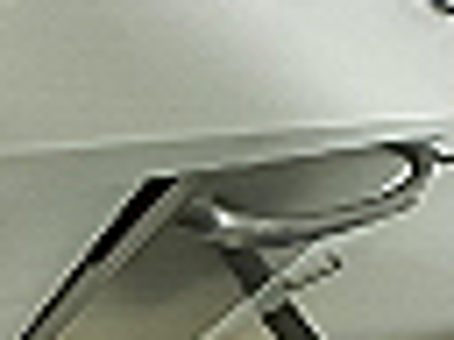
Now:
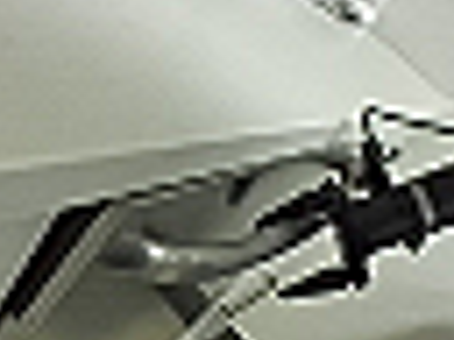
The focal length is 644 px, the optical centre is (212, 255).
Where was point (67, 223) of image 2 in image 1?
[152, 190]
